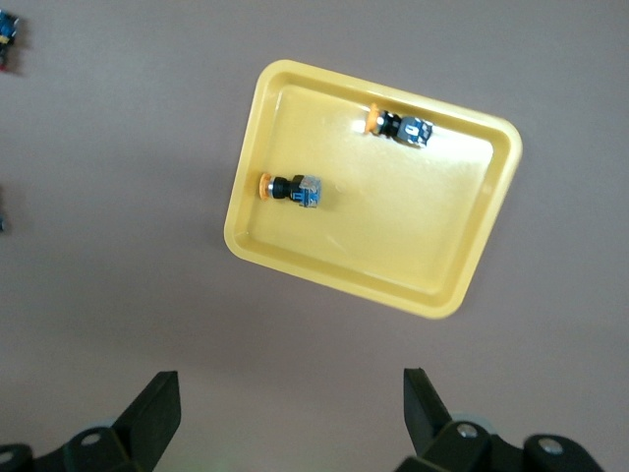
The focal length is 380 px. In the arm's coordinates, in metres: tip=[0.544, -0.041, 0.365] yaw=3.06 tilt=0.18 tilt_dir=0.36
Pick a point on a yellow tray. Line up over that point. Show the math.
Yellow tray: pixel (396, 233)
Going straight down, the gripper lands at: (349, 230)
Offset right in the picture ≈ 0.064 m
Offset up in the picture ≈ -0.004 m
Picture right, in the arm's axes = (cos(yaw), sin(yaw)) = (cos(3.06), sin(3.06)) = (-0.997, 0.082)
Picture up, in the arm's axes = (-sin(yaw), cos(yaw)) = (-0.082, -0.997)
Move = offset right × picture right + offset up × picture up = 0.064 × (-0.997, 0.082) + (-0.004) × (-0.082, -0.997) = (-0.063, 0.009) m
New position = tip + move = (0.544, -0.041) + (-0.063, 0.009) = (0.481, -0.032) m
Length of the move = √((-0.063)² + 0.009²) = 0.064 m
Already lined up (within 0.02 m)? 0.064 ≥ 0.02, so no
